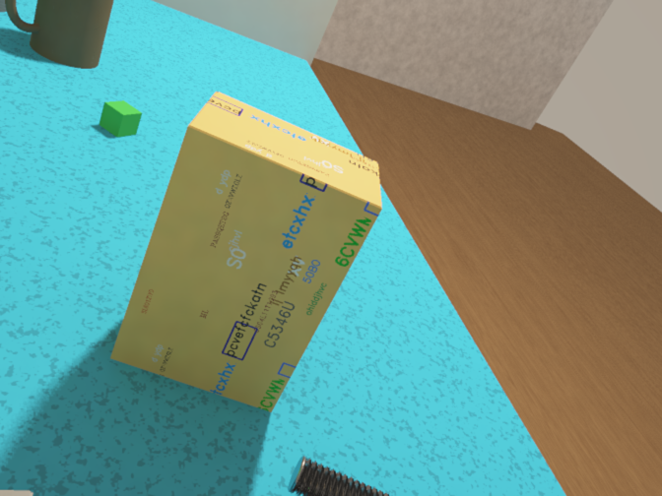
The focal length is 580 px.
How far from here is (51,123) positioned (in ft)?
1.78

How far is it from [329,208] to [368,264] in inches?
11.37

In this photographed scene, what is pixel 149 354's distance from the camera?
345 mm

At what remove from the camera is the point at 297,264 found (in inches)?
12.23

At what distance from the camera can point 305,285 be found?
12.49 inches

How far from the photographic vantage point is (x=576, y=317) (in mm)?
2260

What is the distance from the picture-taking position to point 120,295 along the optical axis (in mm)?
396

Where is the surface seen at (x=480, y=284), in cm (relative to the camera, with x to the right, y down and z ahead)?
(54.9, 13.6, 213.1)

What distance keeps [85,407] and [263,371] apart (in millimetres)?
97

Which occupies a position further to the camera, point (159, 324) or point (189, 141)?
point (159, 324)

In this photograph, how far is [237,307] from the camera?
0.33 m

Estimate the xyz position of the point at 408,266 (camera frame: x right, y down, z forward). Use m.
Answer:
(0.081, 0.019, 0.610)

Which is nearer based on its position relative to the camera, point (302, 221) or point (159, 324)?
point (302, 221)

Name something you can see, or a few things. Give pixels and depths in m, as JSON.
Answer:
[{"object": "box", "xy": [246, 253], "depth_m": 0.309}, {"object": "block", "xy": [120, 118], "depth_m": 0.564}]

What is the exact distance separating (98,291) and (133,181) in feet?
0.52

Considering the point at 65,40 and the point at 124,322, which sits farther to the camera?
the point at 65,40

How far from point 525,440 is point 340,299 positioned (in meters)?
0.19

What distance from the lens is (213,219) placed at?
0.983ft
